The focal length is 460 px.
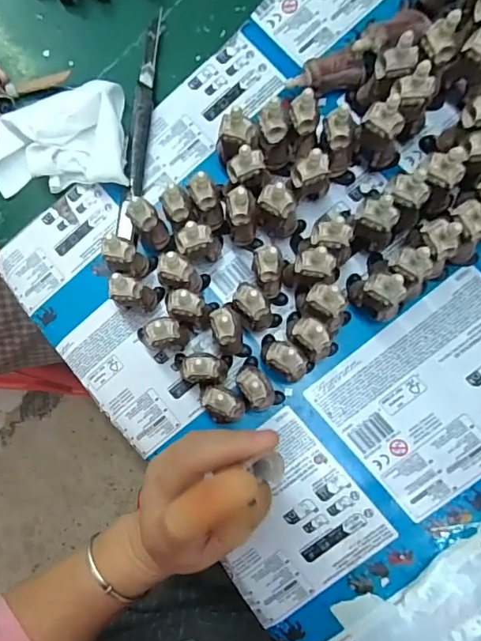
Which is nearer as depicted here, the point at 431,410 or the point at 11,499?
the point at 431,410

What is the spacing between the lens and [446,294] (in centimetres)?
34.1

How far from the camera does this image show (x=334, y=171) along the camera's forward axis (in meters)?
0.341

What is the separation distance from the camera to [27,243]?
1.143 ft

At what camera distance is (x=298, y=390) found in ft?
1.077

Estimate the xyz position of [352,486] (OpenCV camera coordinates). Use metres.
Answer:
(0.070, 0.113, 0.314)

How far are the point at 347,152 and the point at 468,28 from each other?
9.4cm

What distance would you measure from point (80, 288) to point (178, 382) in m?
0.106

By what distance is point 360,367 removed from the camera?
13.08 inches

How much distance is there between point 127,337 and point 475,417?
23.5 centimetres

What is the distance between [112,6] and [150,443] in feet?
1.117

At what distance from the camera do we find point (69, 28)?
38.6cm

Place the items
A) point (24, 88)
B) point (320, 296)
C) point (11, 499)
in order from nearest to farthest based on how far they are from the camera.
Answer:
point (320, 296) → point (24, 88) → point (11, 499)

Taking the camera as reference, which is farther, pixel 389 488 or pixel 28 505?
pixel 28 505

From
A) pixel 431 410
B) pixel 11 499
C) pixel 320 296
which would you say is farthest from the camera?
pixel 11 499

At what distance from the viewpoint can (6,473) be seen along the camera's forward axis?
97.8cm

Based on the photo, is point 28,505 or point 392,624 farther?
point 28,505

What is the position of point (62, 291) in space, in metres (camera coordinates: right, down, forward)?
(-0.140, -0.021, 0.342)

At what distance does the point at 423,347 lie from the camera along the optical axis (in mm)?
334

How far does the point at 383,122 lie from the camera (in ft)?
1.034

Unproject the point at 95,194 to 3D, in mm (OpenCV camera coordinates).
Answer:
(-114, -93, 356)

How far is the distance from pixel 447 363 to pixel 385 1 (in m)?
0.251

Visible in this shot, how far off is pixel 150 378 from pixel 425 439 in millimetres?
187
